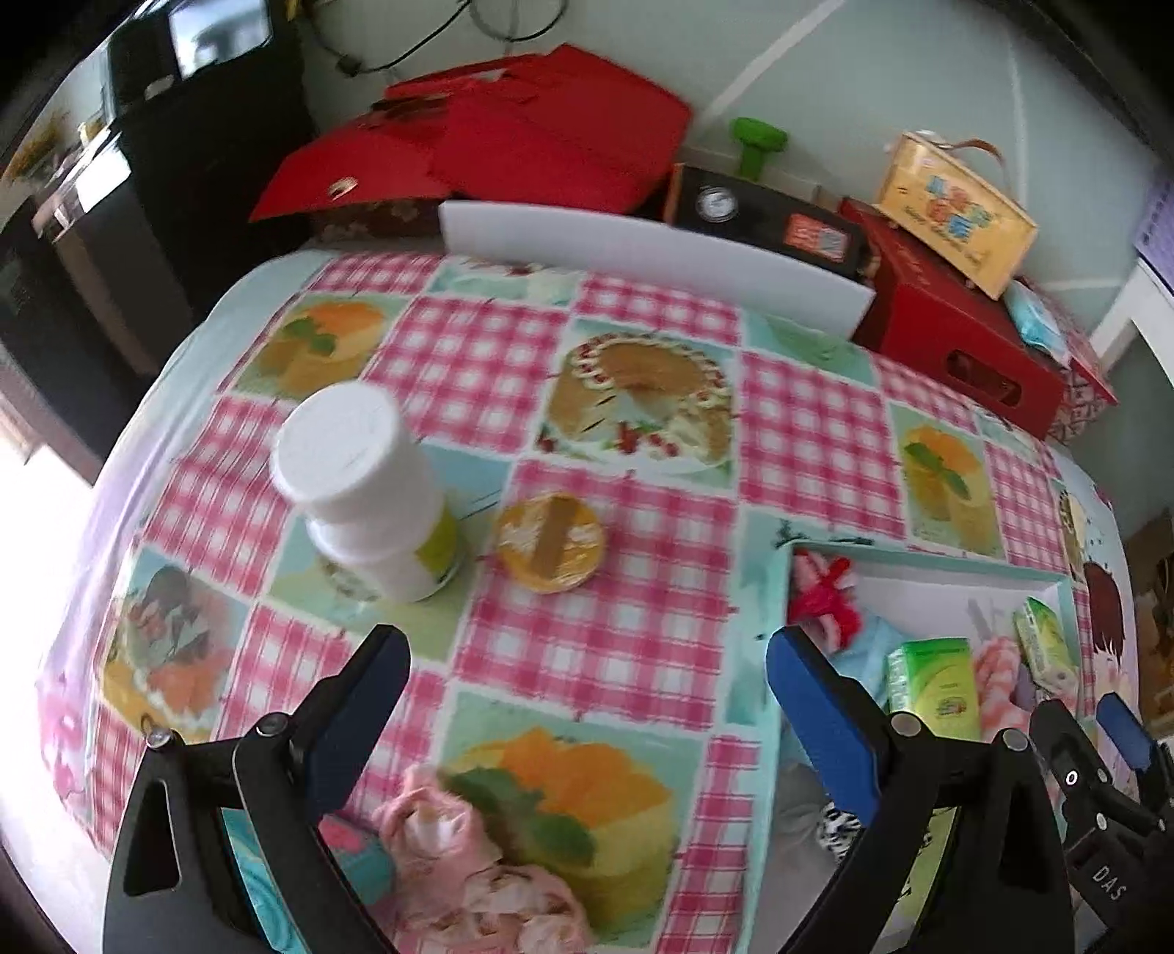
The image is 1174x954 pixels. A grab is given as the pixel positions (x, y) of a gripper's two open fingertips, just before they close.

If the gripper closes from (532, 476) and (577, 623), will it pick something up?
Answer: Yes

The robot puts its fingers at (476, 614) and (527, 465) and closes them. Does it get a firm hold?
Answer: No

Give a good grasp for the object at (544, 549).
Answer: [[527, 628], [570, 474]]

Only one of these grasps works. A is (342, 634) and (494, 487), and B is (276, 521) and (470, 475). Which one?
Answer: B

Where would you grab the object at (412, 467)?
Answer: [[291, 550], [441, 432]]

